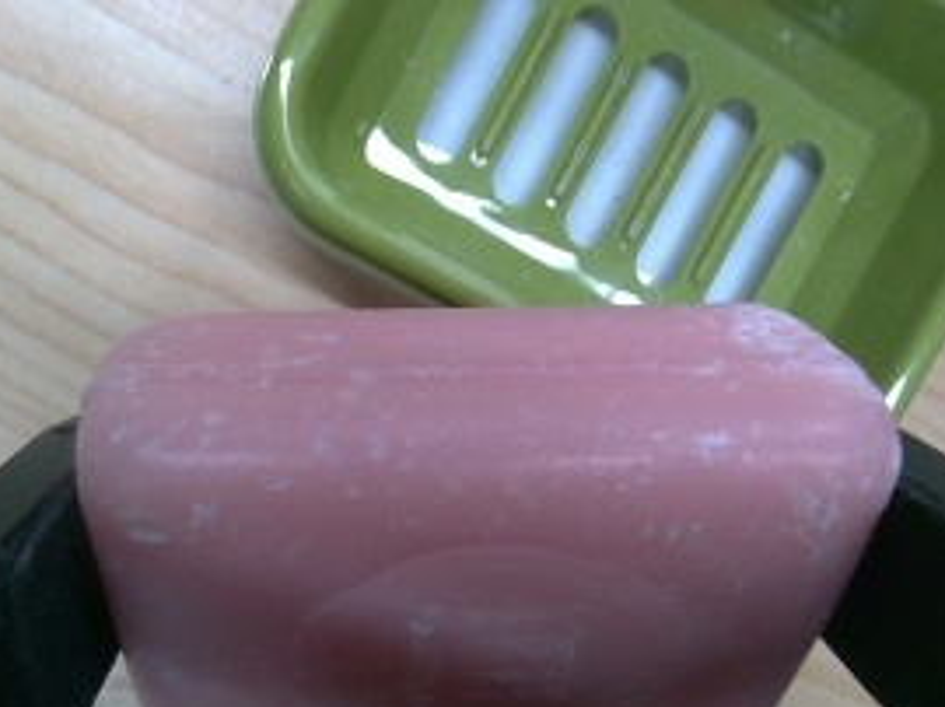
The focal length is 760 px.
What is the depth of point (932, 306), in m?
0.13
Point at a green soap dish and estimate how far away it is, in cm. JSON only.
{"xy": [551, 152], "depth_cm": 14.7}
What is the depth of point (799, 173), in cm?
15.2
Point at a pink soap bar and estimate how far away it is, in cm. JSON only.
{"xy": [477, 530], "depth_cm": 6.3}
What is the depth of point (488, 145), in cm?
14.5
